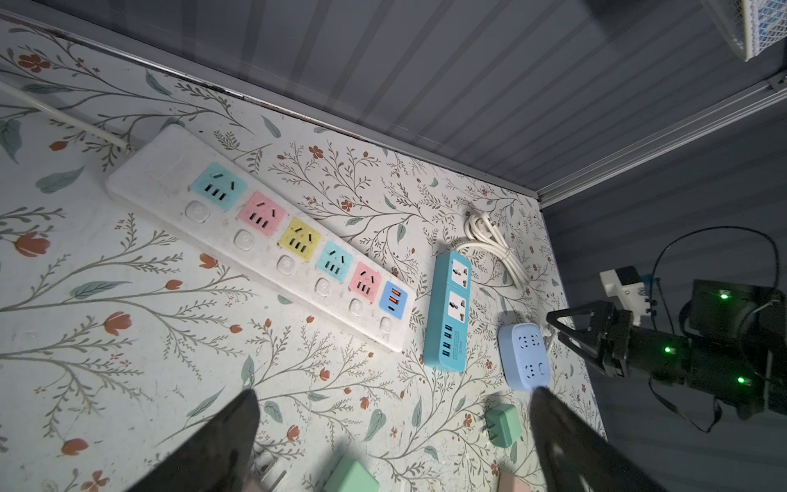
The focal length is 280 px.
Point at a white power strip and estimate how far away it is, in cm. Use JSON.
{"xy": [178, 181], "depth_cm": 23.6}
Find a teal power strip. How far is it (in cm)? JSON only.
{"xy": [449, 306], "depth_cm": 38.3}
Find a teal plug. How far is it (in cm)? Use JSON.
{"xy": [504, 427], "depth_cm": 38.1}
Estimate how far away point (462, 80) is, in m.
0.404
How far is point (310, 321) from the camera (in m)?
0.297
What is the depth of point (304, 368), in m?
0.280
